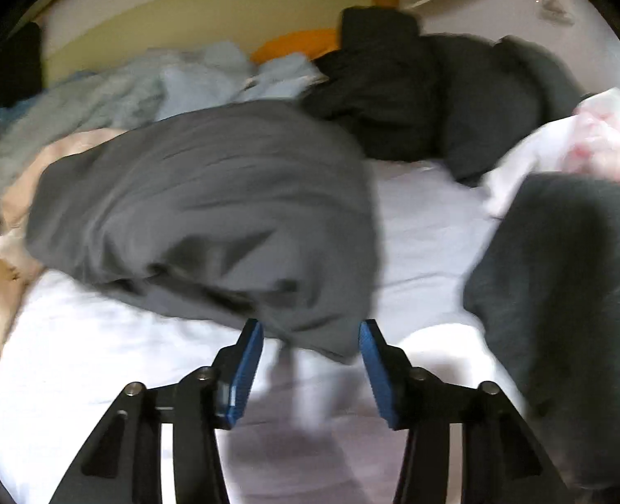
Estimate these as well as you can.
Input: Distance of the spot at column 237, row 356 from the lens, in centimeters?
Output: The camera is 8.2 centimeters from the spot at column 237, row 356.
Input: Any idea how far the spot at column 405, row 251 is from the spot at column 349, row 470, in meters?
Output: 0.209 meters
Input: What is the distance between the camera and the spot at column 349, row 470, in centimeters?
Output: 11.1 centimeters.
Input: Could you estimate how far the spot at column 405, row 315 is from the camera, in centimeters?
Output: 19.6 centimeters, roughly.
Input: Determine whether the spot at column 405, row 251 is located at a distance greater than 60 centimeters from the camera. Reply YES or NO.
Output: NO
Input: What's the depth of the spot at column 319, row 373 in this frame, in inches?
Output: Depth: 6.3 inches.
